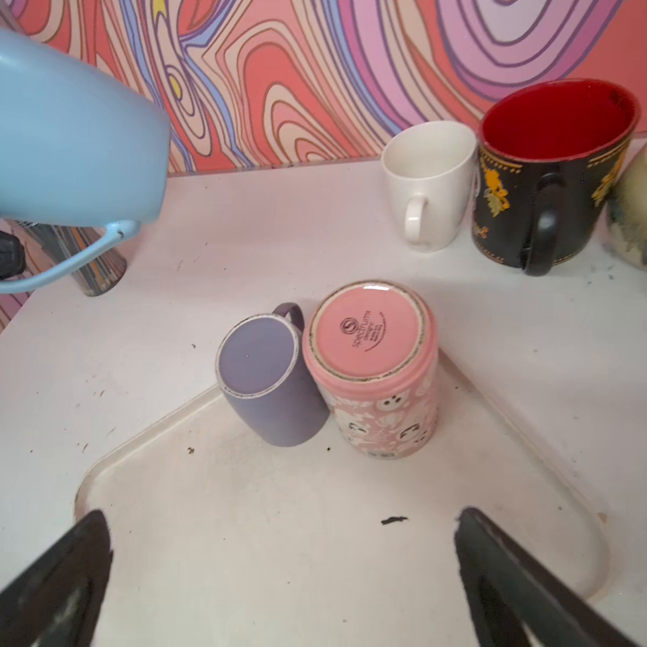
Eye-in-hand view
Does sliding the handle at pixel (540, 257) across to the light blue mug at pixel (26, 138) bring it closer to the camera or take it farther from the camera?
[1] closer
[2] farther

[1] closer

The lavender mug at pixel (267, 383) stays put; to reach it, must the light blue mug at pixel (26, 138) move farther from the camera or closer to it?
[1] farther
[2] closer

[1] farther

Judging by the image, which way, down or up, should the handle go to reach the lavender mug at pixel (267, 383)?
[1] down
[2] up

[1] down

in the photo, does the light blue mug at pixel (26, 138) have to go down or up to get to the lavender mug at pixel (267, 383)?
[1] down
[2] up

[1] down

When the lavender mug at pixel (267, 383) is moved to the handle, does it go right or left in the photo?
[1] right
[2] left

[1] right

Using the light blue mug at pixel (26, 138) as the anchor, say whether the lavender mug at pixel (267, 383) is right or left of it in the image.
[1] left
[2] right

[2] right

